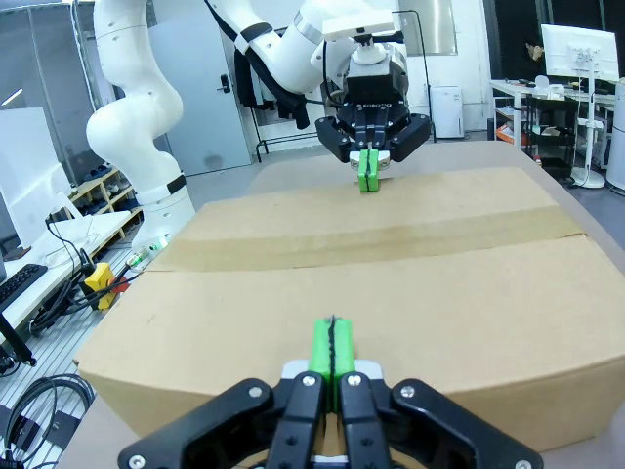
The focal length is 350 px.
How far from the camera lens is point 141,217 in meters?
3.053

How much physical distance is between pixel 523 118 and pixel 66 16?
14.050 feet

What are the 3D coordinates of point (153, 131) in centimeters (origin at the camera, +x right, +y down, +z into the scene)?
(-31.9, -22.5, 62.5)

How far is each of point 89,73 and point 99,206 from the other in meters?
1.457

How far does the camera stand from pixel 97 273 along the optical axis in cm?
66.5

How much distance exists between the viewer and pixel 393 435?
0.314 feet

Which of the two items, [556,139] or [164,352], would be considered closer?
[164,352]

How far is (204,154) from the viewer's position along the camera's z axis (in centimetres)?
383.9

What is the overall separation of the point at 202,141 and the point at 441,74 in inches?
110.00

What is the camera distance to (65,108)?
2509mm

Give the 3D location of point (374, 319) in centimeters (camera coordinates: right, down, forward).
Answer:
(3.3, 4.0, 18.1)

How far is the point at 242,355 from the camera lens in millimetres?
161

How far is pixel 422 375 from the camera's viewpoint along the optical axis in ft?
0.468

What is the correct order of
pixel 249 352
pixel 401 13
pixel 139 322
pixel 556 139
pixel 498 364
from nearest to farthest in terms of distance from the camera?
pixel 498 364
pixel 249 352
pixel 139 322
pixel 556 139
pixel 401 13

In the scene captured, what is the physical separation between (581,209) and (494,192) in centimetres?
27.5

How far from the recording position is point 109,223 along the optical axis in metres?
0.956

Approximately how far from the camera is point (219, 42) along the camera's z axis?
313.7cm

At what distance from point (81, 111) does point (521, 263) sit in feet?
12.198

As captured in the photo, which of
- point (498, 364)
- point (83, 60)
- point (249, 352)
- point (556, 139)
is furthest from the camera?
point (83, 60)

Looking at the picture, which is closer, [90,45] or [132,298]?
[132,298]

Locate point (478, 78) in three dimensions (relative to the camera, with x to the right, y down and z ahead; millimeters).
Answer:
(1850, -1848, 3297)

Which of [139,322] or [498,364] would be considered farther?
[139,322]

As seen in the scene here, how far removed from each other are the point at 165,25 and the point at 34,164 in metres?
3.084
